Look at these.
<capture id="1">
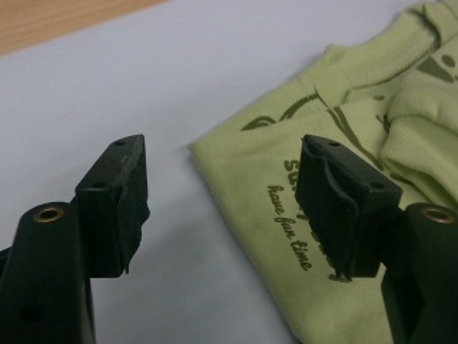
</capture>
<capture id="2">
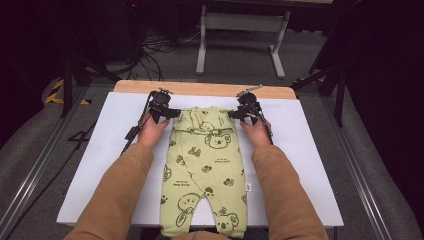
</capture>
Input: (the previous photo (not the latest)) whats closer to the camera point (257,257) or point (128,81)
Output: point (257,257)
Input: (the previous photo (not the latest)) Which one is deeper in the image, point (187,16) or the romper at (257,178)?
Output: point (187,16)
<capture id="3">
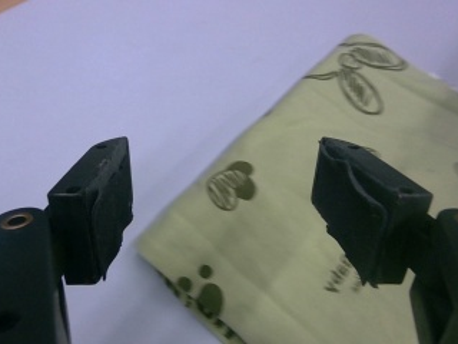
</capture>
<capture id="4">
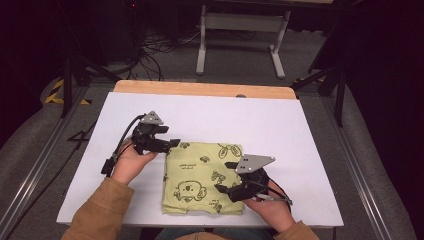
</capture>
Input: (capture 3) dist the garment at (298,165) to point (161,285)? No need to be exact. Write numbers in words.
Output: eleven centimetres
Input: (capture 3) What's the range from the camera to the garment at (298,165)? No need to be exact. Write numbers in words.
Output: twenty-one centimetres
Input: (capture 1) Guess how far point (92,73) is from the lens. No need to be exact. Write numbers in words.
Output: fourteen centimetres
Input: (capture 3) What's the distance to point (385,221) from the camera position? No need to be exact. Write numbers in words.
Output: eight centimetres
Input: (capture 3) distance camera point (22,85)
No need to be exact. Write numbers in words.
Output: twenty-two centimetres
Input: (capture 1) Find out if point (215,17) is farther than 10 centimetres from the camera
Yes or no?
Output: yes
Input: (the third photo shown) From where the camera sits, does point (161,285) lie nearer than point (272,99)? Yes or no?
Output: yes
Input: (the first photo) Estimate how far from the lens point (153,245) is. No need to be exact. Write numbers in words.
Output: twelve centimetres
